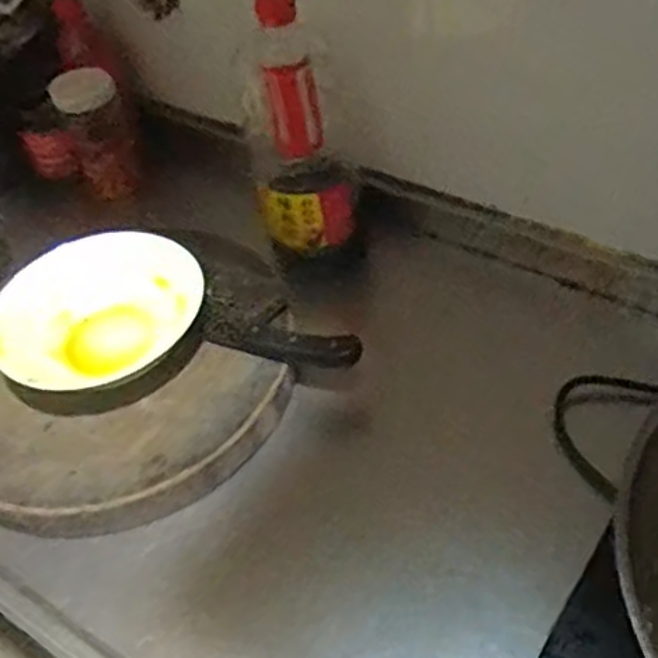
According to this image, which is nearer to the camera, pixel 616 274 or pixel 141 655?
pixel 141 655

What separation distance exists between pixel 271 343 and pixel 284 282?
0.093 metres

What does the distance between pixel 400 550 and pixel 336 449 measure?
109 mm

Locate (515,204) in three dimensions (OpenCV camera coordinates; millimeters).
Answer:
(187, -125, 802)

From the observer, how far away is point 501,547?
2.106 feet

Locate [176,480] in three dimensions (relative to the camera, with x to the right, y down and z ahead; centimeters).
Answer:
(-12.3, 12.2, 68.3)

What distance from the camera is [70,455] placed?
2.311 feet

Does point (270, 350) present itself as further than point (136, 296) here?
No

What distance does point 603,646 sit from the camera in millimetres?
494

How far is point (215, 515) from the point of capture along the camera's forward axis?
0.692 m

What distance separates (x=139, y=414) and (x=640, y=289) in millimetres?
471

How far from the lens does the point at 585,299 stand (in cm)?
77.3

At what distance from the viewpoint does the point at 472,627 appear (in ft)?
1.988

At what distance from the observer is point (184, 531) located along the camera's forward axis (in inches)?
27.00

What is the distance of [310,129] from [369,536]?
1.167ft

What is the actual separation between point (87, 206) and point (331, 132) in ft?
1.130

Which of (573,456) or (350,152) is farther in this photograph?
(350,152)

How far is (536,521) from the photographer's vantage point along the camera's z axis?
0.652 metres

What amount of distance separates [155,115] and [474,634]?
65.7 centimetres

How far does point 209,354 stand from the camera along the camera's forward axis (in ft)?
2.416

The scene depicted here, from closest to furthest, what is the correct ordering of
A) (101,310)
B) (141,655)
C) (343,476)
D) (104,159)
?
(141,655) → (343,476) → (101,310) → (104,159)

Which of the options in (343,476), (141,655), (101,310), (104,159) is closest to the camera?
(141,655)

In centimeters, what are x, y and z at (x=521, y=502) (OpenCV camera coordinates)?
(15.7, 14.1, 66.3)
